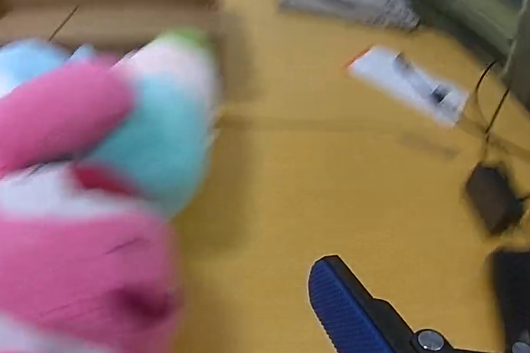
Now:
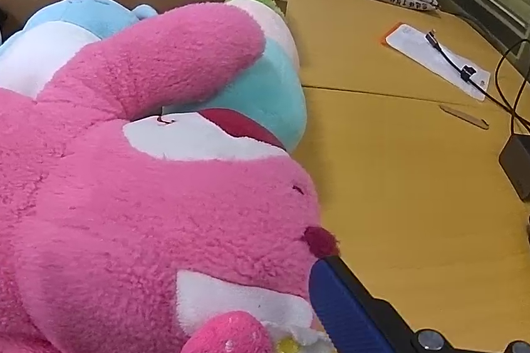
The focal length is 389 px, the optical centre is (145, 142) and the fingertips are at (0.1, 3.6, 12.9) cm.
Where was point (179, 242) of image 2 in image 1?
out of view
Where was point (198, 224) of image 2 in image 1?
[16, 276]
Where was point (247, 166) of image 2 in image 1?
[74, 225]
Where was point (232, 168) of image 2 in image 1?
[60, 226]
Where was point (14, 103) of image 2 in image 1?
out of view
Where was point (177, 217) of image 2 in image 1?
[3, 268]
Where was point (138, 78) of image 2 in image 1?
[17, 136]
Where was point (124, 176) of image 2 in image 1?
out of view
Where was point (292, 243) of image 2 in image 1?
[94, 301]
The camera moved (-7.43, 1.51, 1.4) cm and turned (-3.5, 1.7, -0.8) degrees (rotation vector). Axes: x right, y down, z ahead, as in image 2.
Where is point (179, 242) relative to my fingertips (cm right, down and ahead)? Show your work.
Same point in image 1: out of view, so can't triangulate
Estimated depth ~ 12.7 cm
Right of the camera = (x - centre x) * depth / focal length = (179 - 145) * 12.7 / 389 = 1.1 cm
Down from the camera = (y - centre y) * depth / focal length = (242 - 142) * 12.7 / 389 = 3.3 cm
From the fingertips = (right, down, depth) - fingertips = (1.1, 3.3, 12.7) - (0.1, 3.6, 12.9) = (1.0, -0.3, -0.2) cm
Between the fingers? yes
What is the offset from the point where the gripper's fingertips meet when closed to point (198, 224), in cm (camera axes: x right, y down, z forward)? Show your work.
Same point in image 1: (16, 276)
Lens distortion: noticeable, but triangulation still works here
Corrected for the turn = (16, 276) rotated by (3.5, -1.7, 0.8) degrees = (4, 249)
Parallax in x = 4 - 198 = -194 px
Pixels from centre = 4 - 145 = -141 px
Depth = (focal length * move right - pixels from centre * move ahead) / parallax = (389 * (-7.43) - (-141) * 1.4) / (-194) = (-2890.27 - (-197.4)) / (-194) = -2692.87 / (-194) = 13.9 cm
Right of the camera = (x - centre x) * depth / focal length = (198 - 145) * 13.9 / 389 = 1.9 cm
Down from the camera = (y - centre y) * depth / focal length = (224 - 142) * 13.9 / 389 = 2.9 cm
From the fingertips = (right, down, depth) - fingertips = (1.9, 2.9, 13.9) - (0.1, 3.6, 12.9) = (1.8, -0.7, 1.0) cm
Between the fingers? maybe
